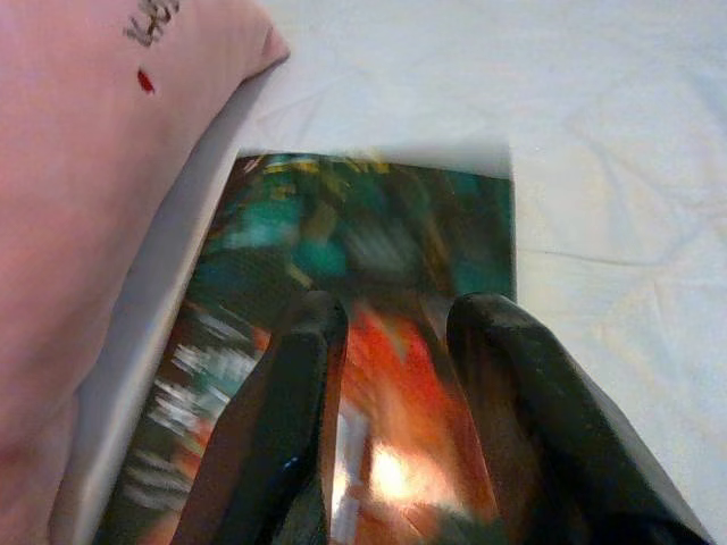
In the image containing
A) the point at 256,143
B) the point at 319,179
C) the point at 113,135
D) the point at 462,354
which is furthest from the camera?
the point at 256,143

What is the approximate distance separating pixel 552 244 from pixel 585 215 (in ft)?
0.087

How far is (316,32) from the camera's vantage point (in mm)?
377

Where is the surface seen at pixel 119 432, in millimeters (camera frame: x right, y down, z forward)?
(-98, 65, 184)

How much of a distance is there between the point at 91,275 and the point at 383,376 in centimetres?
12.1

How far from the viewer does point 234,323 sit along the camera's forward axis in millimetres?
201

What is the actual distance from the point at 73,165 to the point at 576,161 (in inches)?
9.37

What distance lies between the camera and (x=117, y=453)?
18.0cm

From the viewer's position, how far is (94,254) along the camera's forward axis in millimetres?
182

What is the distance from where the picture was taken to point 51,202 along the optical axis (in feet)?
0.555

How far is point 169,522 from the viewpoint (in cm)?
16.4

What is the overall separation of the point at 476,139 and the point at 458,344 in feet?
0.636

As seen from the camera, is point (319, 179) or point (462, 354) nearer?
point (462, 354)

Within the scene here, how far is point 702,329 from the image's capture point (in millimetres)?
186

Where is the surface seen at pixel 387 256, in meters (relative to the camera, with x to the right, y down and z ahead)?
(0.011, -0.006, 0.209)

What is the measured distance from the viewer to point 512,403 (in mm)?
67

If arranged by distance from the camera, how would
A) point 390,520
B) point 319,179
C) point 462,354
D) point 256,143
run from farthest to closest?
point 256,143, point 319,179, point 390,520, point 462,354

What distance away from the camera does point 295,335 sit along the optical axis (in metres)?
0.074

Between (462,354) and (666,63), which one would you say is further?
(666,63)

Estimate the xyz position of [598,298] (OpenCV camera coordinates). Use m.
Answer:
(0.101, 0.012, 0.199)

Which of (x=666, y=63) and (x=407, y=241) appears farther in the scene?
(x=666, y=63)

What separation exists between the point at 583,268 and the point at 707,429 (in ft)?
0.248

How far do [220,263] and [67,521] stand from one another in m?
0.115
